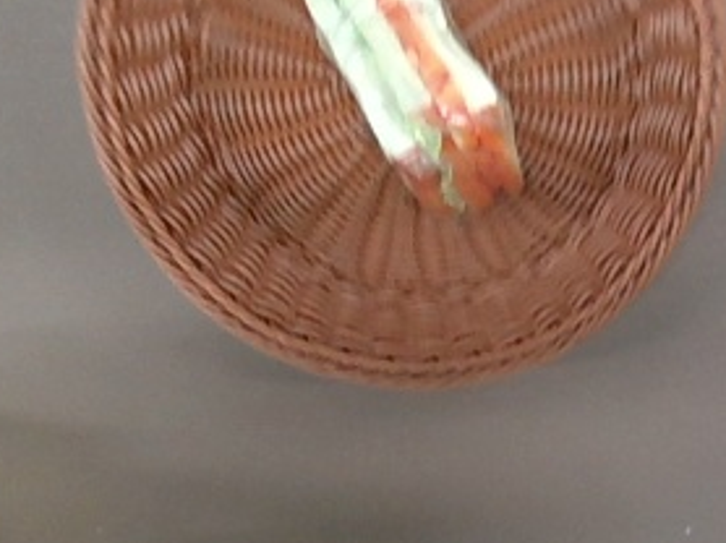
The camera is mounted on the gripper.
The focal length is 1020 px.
Give me the depth of the surface at (x=413, y=189).
Around 51.6 cm.
At which pixel can you see the basket, and how far away, in centimetres?
(x=191, y=176), 52.5 cm
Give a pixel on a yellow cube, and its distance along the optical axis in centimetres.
Not visible.
